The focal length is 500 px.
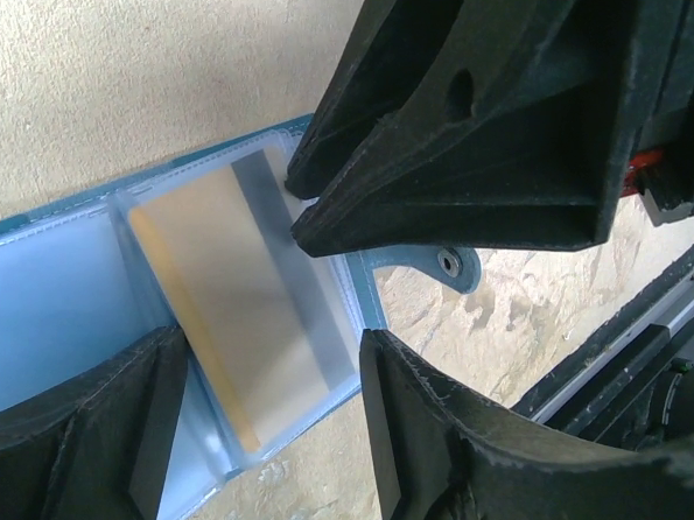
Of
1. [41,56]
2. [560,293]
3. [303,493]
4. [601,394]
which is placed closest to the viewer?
[41,56]

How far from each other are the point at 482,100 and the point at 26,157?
112 mm

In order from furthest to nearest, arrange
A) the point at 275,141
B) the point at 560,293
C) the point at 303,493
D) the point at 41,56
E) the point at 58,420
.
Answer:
the point at 560,293 → the point at 303,493 → the point at 275,141 → the point at 41,56 → the point at 58,420

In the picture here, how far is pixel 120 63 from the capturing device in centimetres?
13.5

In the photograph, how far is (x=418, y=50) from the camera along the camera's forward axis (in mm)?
122

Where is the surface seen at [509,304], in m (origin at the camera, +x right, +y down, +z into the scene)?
(0.080, 0.022, 0.260)

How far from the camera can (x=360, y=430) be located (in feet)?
0.671

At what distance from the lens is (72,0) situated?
0.126 metres

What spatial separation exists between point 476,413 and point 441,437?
1.5 centimetres

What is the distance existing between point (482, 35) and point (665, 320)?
1.211ft

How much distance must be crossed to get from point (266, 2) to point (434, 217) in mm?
93

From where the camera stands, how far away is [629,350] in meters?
0.348

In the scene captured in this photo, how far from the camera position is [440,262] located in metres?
0.149

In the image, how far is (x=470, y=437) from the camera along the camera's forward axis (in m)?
0.072

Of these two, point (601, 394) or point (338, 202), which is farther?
point (601, 394)

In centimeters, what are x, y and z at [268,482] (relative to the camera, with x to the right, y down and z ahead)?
(-2.8, 8.0, 17.9)

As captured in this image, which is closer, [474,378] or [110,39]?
[110,39]

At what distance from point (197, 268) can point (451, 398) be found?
8.6 cm

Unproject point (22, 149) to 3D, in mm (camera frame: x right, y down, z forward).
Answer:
(-84, -29, 122)

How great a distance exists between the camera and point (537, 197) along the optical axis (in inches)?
4.53

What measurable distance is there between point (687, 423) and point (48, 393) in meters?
0.371

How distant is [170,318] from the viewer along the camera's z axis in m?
0.144
